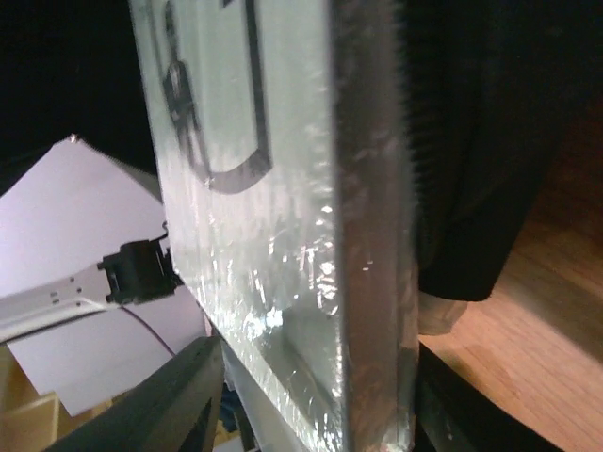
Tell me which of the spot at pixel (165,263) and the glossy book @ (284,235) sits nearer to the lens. glossy book @ (284,235)
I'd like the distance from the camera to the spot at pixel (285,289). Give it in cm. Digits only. 8.0
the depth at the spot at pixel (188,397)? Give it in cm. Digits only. 7.0
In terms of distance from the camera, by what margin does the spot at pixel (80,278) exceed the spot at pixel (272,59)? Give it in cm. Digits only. 42.9
